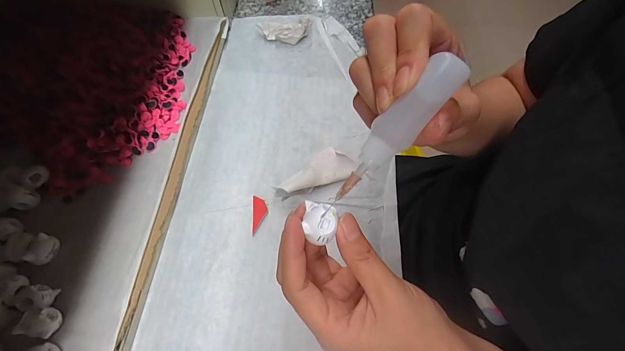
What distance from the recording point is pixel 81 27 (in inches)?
15.73

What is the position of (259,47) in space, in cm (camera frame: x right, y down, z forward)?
(-7.6, -18.3, 43.9)

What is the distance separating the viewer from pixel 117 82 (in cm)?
35.5

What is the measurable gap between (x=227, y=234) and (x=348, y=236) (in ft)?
0.56

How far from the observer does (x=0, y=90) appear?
1.140 feet

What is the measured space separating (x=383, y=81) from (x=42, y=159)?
358 millimetres

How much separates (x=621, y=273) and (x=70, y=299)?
397mm

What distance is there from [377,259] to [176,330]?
0.20 metres

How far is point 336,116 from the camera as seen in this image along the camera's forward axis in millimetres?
376

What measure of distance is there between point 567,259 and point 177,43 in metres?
0.46

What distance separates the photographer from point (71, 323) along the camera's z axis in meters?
0.26

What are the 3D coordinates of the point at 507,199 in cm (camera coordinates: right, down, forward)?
(15.7, 1.9, 24.8)

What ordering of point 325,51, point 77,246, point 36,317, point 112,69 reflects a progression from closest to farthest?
1. point 36,317
2. point 77,246
3. point 112,69
4. point 325,51

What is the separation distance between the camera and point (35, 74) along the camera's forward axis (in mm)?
351

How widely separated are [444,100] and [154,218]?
27.1cm

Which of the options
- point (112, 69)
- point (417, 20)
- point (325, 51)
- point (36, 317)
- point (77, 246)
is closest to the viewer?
point (417, 20)

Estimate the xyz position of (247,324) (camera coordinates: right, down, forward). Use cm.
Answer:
(-5.6, 12.9, 26.7)

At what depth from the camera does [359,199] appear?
0.32m

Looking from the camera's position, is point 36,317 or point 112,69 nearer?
point 36,317

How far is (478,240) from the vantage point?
0.27 metres

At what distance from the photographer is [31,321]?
24.1cm

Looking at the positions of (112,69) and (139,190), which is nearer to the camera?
(139,190)

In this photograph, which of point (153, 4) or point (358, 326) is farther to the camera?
point (153, 4)
